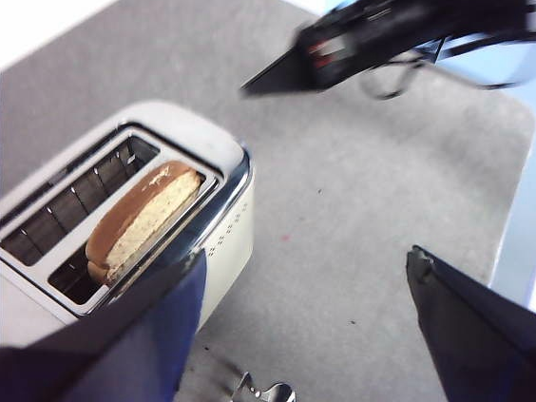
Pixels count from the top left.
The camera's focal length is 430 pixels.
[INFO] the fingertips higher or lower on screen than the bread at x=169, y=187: lower
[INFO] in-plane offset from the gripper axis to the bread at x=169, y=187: 106 millimetres left / 53 millimetres down
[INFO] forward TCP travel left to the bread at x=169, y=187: 190 millimetres
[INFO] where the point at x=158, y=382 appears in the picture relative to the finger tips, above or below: below
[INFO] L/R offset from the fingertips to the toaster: 221 millimetres left
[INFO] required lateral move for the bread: left
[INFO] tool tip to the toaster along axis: 222 millimetres
